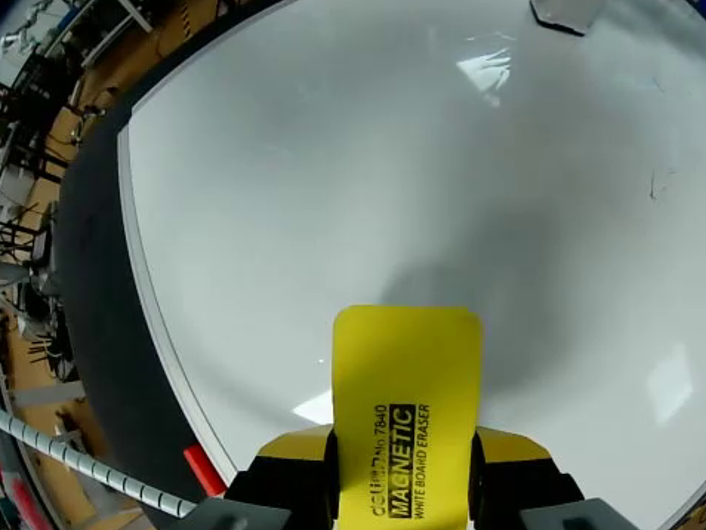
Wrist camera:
### Which is closer to the camera if you compare the eraser near (407,379) and the spot at (409,283)?
The eraser near (407,379).

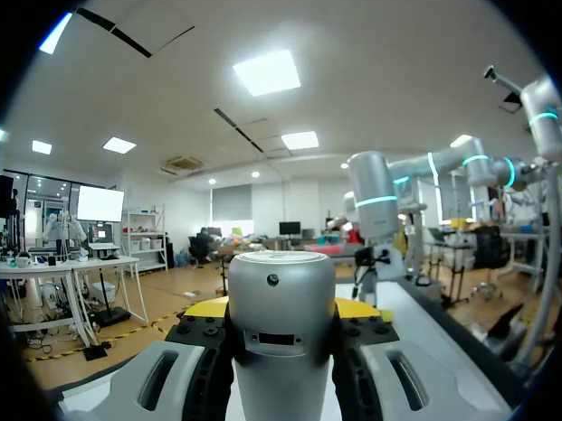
### Which is closer to the camera if you compare the spot at (217,236) and the inspection probe near (281,329)?
The inspection probe near (281,329).

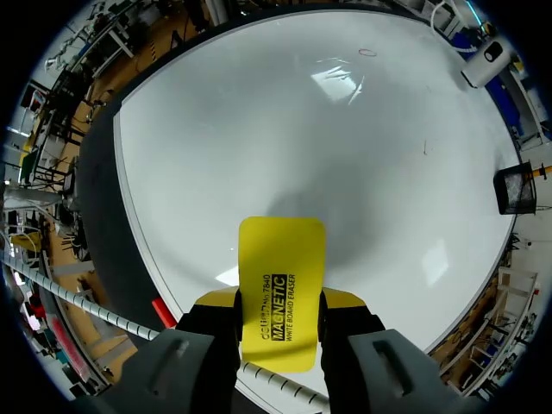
### Which is closer to the camera if you compare the eraser near (281,289) and the spot at (398,133)?
The eraser near (281,289).

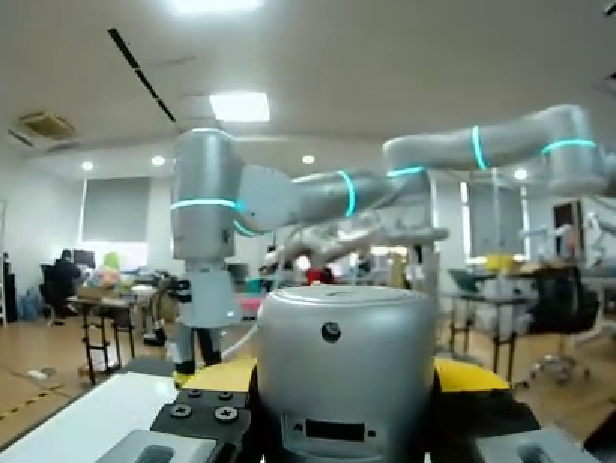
### Which is closer to the camera if you compare the inspection probe near (346,417) and the spot at (374,48)?
The inspection probe near (346,417).

